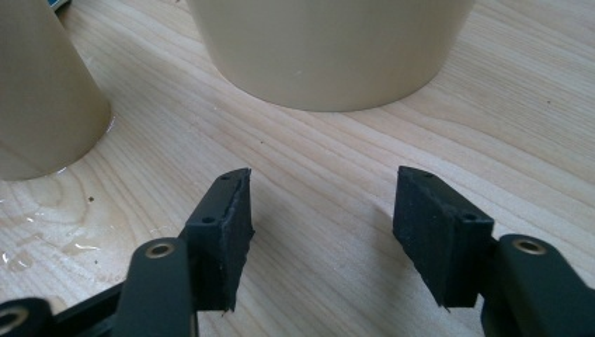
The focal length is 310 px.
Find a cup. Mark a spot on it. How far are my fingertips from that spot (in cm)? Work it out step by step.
Where the fingertips would meet: pixel (321, 186), depth ~ 11.2 cm
Cup: pixel (320, 55), depth ~ 11.2 cm
Ahead = object depth - fingertip depth = 11.2 - 11.2 = 0.0 cm
Right of the fingertips ~ 0.0 cm
Down from the fingertips ~ -4.8 cm
Straight-line distance = sqrt(ahead**2 + right**2 + down**2) = sqrt(0.0**2 + 0.0**2 + (-4.8)**2) = 4.8 cm
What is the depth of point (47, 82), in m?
0.103
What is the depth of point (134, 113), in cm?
13.9
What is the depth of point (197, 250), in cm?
6.3
